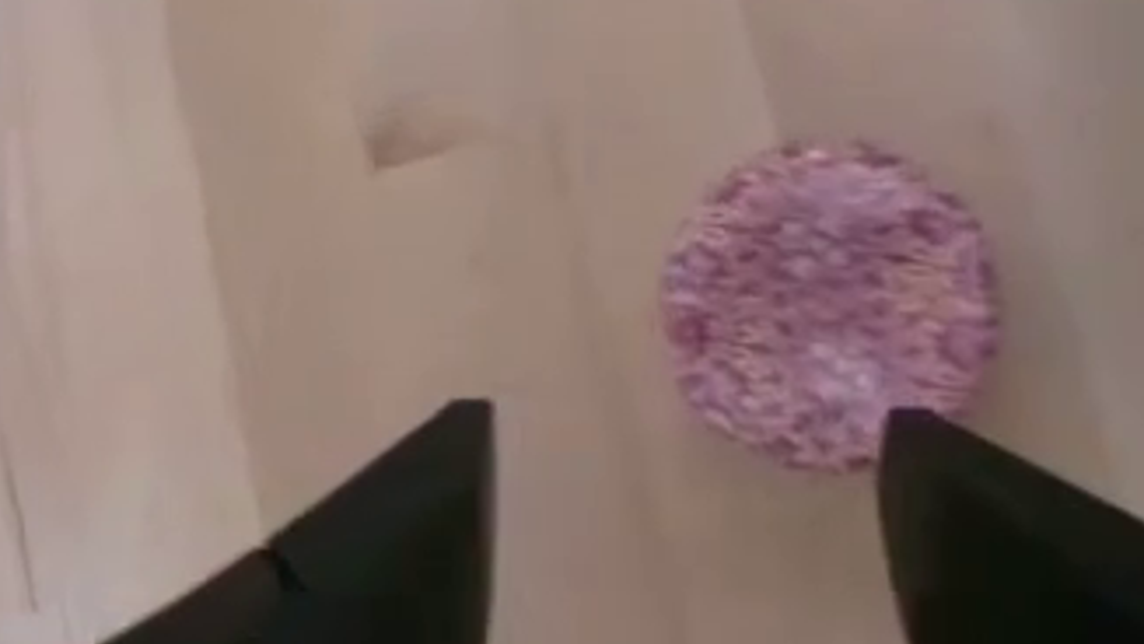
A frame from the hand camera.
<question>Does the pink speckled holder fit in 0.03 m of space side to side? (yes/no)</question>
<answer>No</answer>
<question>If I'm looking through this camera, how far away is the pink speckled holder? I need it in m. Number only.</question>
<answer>0.209</answer>
